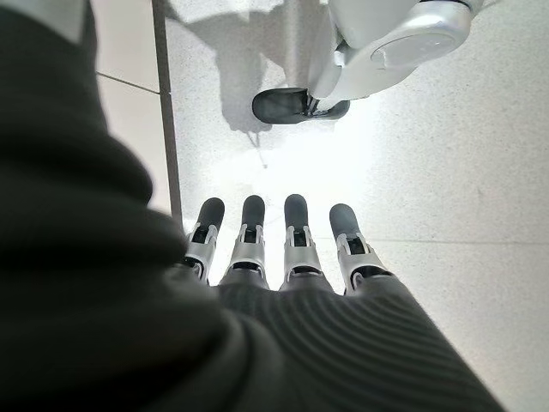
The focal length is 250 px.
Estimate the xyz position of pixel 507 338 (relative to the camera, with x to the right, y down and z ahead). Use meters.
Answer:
(0.559, 0.288, 0.534)

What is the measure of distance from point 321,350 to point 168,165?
18.04 inches

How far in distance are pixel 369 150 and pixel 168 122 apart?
0.384 metres

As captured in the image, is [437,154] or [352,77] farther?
[437,154]

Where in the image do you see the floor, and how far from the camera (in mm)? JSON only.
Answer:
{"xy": [447, 172], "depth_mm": 482}

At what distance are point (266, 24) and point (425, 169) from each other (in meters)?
0.399

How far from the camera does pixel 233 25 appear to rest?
17.81 inches

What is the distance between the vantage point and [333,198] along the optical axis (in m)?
0.508

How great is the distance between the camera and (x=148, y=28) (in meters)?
0.384

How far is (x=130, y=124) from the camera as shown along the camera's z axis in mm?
348

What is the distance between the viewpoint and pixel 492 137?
462mm

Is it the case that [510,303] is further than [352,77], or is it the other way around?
[510,303]

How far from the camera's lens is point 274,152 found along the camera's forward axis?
497 millimetres

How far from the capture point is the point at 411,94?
46.1 centimetres

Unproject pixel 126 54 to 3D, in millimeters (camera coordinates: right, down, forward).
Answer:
(-166, -202, 335)

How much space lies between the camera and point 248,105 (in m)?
0.481
